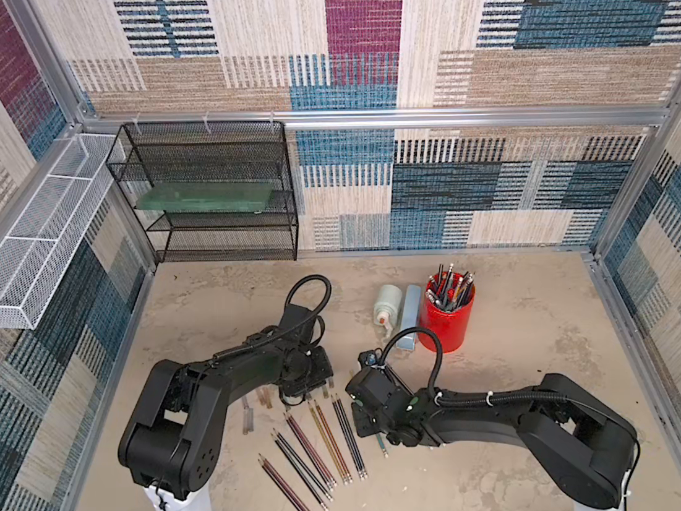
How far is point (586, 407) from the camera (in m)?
0.501
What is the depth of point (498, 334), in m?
1.065
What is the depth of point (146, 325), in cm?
110.3
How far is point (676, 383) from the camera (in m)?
0.997
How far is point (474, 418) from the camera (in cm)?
59.3
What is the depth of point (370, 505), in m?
0.842
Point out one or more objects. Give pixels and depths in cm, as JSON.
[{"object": "yellow striped pencil", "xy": [312, 409], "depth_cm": 95.3}, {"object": "black white striped pencil", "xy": [281, 448], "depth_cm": 90.3}, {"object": "red striped pencil", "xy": [274, 471], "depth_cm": 87.2}, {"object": "pencils in red cup", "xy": [448, 290], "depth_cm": 97.2}]
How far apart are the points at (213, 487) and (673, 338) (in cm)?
98.4
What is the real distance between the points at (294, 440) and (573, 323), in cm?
68.1
